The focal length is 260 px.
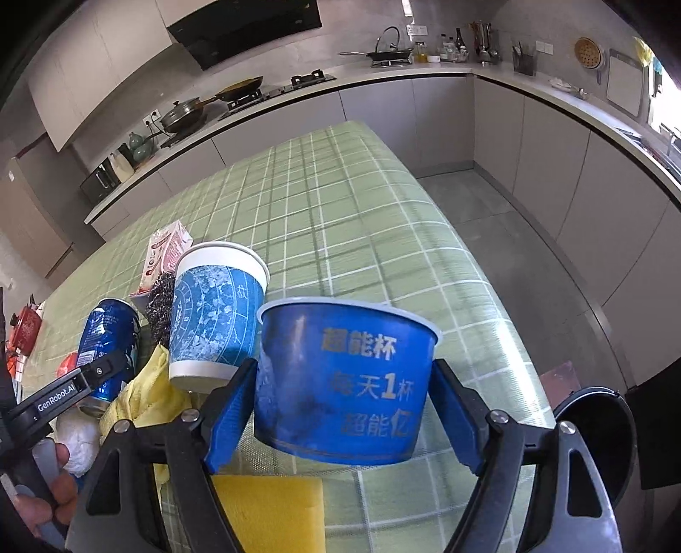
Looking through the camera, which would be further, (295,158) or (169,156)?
(169,156)

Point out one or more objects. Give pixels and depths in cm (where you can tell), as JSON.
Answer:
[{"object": "yellow sponge", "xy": [267, 511], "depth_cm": 8.6}, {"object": "squat blue paper cup", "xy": [344, 374], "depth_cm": 7.9}, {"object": "can", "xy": [110, 332]}]

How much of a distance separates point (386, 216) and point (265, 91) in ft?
6.06

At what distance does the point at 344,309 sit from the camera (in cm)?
8.3

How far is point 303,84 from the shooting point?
44.81 inches

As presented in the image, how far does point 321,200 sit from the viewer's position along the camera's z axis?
9.99 inches

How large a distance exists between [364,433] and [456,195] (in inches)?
66.54

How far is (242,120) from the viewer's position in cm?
112.5

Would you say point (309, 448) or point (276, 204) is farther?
point (276, 204)

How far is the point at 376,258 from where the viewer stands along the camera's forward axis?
0.19m

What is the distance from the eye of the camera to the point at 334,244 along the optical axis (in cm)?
21.0

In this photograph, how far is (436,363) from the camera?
0.337 feet

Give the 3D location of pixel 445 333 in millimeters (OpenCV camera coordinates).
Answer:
(61, 24, 144)

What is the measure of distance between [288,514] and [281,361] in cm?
7.6

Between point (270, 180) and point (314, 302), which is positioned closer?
point (314, 302)

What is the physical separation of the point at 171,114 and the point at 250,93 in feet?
1.78

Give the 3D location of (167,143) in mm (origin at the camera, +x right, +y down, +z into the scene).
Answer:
(-1155, -996, 1240)

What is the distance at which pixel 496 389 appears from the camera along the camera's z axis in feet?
0.38
